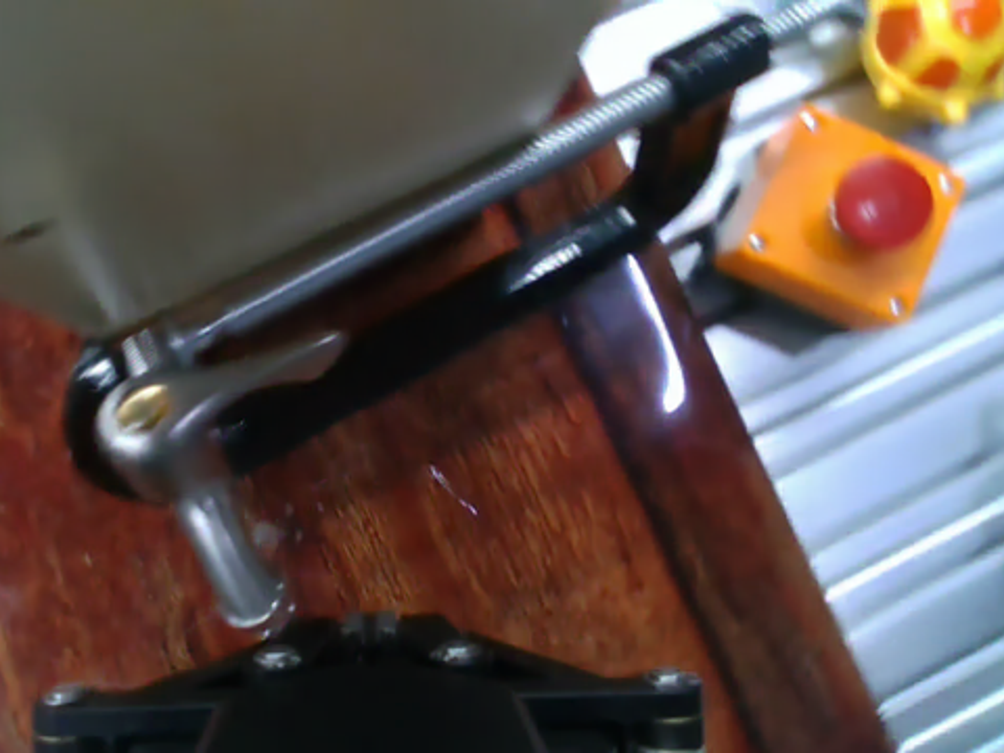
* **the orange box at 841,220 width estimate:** 8 centimetres
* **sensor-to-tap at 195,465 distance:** 27 centimetres
